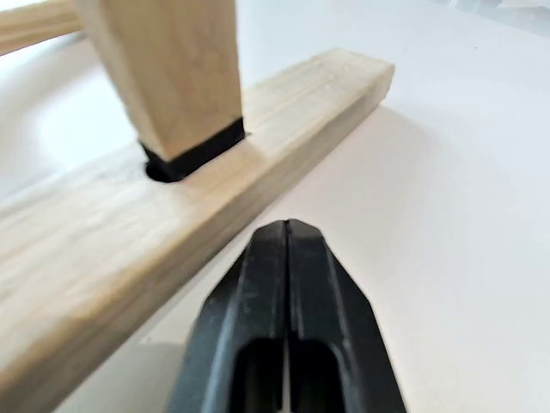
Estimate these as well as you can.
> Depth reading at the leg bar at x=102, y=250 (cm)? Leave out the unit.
7.0
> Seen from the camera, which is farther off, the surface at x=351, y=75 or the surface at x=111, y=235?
surface at x=351, y=75
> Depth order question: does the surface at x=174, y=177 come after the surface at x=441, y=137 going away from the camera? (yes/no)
no
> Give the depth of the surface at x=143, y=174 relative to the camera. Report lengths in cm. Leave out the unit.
8.1
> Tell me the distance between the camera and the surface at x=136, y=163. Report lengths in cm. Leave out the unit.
8.3
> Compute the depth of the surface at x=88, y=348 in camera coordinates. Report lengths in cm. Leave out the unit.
7.1
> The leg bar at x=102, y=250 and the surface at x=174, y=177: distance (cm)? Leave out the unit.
2.8
